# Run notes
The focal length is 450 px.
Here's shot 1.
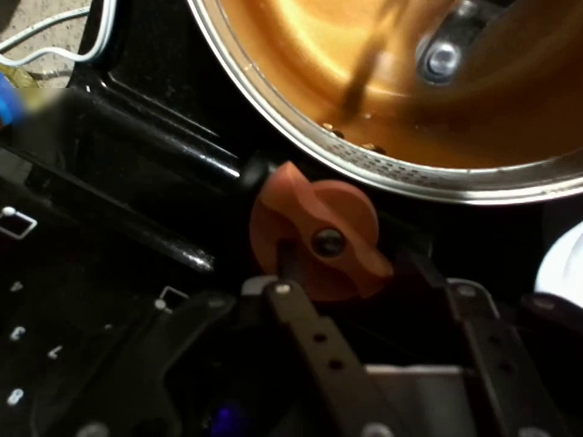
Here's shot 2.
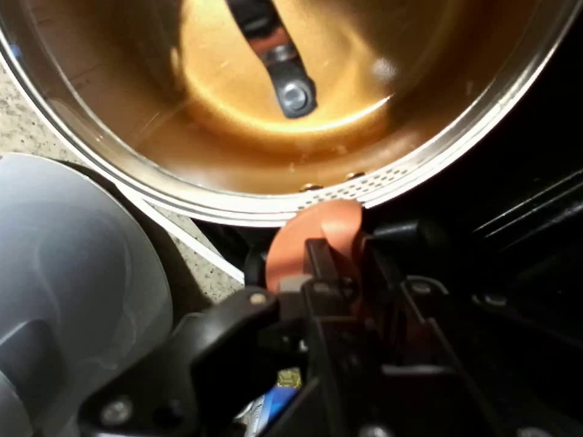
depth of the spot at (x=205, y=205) About 19.9 centimetres
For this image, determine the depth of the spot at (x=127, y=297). About 34.2 centimetres
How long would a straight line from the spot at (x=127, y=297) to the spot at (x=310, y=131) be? About 19.1 centimetres
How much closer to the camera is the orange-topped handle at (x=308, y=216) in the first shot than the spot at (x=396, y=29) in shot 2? 11.2 centimetres
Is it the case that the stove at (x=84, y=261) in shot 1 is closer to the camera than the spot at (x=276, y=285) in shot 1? No
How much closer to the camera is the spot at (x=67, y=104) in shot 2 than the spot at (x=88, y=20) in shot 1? 10.1 centimetres
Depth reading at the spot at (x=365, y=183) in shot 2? About 19.7 centimetres
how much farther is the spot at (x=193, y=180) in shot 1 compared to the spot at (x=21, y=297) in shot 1 About 16.1 centimetres
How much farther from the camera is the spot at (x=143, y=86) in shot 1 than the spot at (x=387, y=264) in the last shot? 16.2 centimetres
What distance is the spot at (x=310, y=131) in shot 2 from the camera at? About 28.8 centimetres
